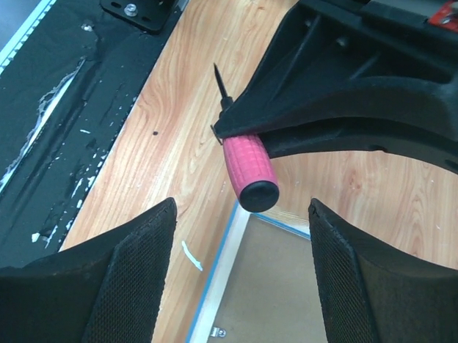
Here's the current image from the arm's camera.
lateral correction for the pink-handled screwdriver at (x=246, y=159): 3 mm right
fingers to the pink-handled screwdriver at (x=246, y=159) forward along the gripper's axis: 16 mm
